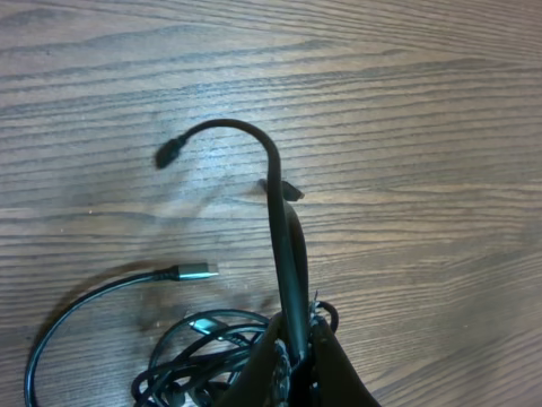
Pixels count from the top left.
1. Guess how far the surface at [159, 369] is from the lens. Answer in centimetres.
25.8
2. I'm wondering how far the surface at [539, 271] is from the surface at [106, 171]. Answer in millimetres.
433
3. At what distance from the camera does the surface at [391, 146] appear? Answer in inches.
12.2
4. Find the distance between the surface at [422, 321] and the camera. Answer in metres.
0.331
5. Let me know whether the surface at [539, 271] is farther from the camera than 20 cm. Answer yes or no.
Yes.
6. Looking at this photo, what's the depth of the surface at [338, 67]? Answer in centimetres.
29.2
